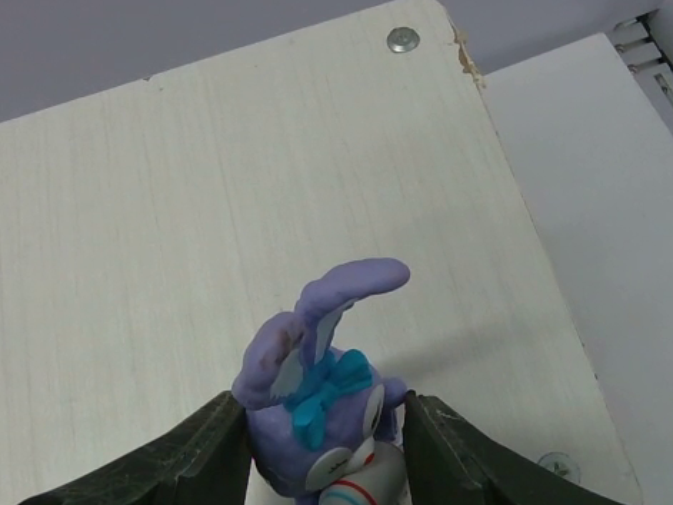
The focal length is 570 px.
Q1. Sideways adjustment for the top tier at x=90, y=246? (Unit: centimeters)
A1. left by 8.2

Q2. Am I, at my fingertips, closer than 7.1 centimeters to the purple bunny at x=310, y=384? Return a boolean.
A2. true

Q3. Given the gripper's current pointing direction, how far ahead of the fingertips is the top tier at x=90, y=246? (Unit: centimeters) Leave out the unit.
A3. 6.2

